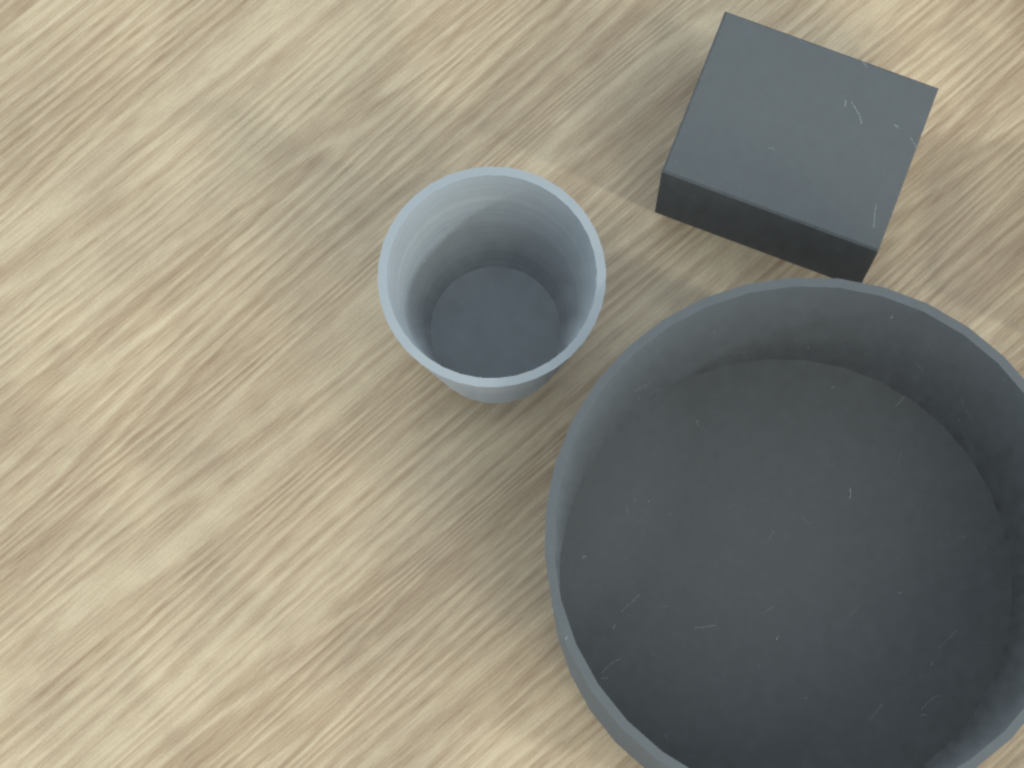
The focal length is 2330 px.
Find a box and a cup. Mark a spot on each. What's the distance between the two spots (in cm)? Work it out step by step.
Box: pixel (793, 149), depth ≈ 80.5 cm
Cup: pixel (492, 281), depth ≈ 84.3 cm
Difference across the image ≈ 11.3 cm
Depth difference = 84.3 - 80.5 = 3.8 cm
Distance = √(difference across the image² + depth difference²) = √(11.3² + 3.8²) = 11.9 cm
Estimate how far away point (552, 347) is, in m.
0.84
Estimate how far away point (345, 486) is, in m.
0.83
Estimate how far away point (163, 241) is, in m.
0.85
